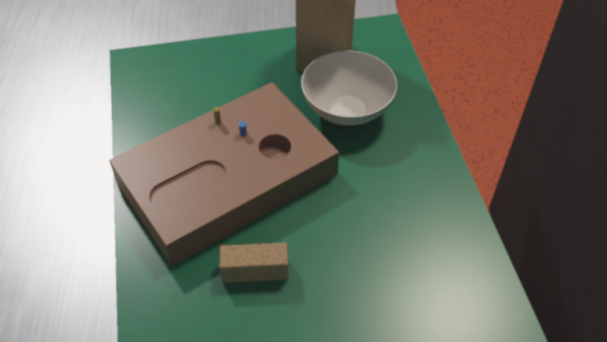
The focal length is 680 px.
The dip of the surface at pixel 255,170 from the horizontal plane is 0°.
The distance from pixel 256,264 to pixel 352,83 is 259 millimeters.
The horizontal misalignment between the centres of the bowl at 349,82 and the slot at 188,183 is 200 millimeters.
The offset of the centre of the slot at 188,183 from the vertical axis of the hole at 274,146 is 92 millimeters.
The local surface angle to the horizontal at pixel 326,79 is 48°.
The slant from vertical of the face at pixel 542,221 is 0°.
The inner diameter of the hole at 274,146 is 32 millimeters.
